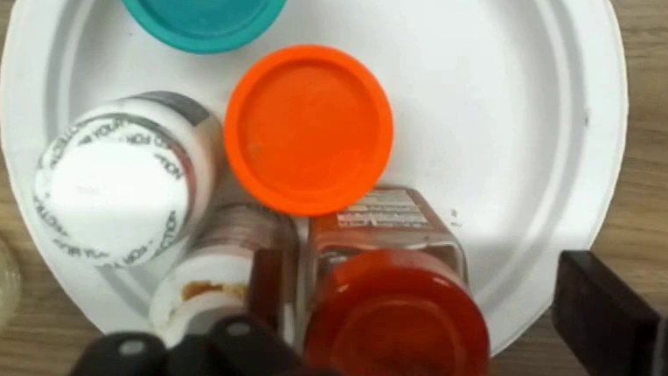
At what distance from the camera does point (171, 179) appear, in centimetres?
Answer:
16.0 cm
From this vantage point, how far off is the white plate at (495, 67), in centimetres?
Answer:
24.1 cm
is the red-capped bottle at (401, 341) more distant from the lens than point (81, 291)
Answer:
no
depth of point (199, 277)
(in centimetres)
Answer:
17.2 cm
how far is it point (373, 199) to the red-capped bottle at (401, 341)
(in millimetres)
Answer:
73 mm
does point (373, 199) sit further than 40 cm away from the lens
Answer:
no
